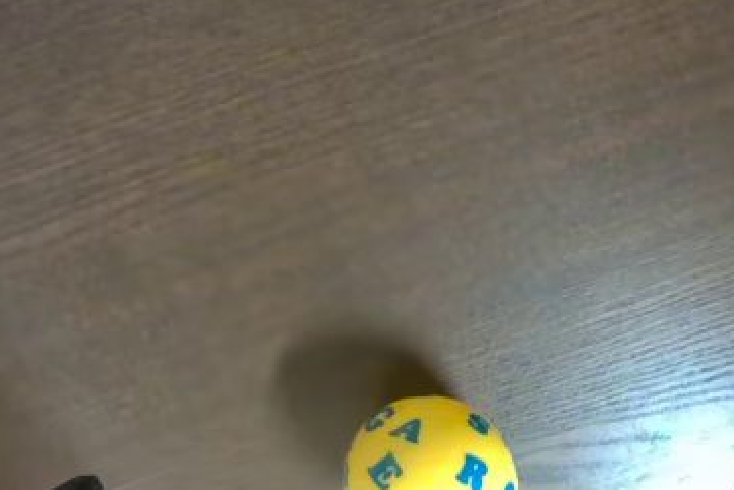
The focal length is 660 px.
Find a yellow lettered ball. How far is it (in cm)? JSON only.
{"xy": [430, 478], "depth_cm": 22.7}
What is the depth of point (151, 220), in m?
0.263
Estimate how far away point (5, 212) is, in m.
0.256
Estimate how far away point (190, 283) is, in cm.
26.8
